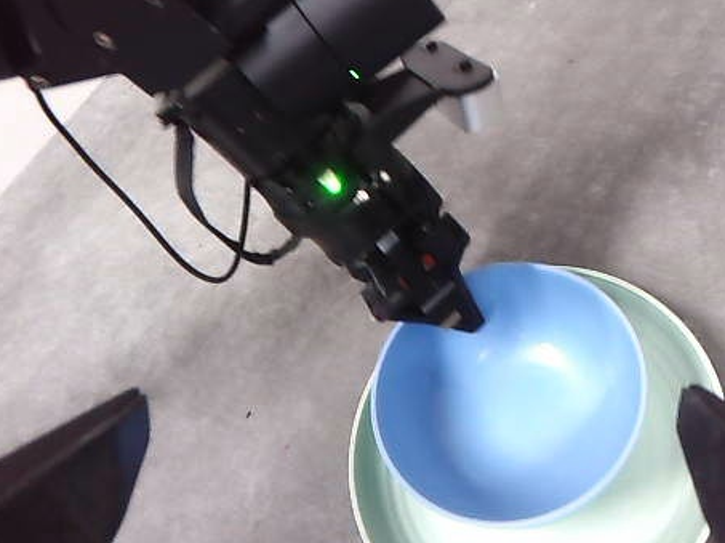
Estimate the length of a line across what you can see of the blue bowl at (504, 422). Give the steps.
Physical size ≈ 13.3 cm
Edges: (401, 480), (623, 317)
Apparent size = √((623 - 401)² + (480 - 317)²) = 275 px
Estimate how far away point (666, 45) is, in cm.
51.7
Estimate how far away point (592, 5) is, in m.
0.575
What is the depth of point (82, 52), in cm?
25.5
